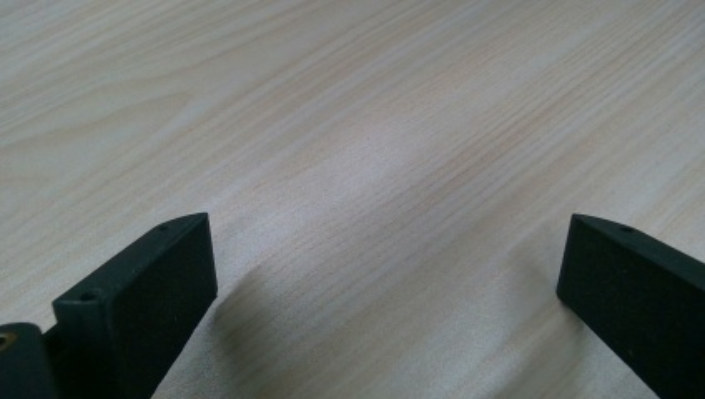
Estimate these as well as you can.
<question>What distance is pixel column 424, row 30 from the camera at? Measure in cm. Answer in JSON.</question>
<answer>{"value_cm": 18.6}</answer>
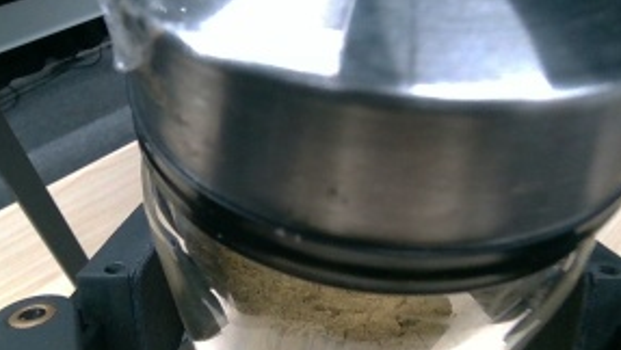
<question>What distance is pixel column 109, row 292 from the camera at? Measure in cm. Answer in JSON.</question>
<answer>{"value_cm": 6.9}</answer>
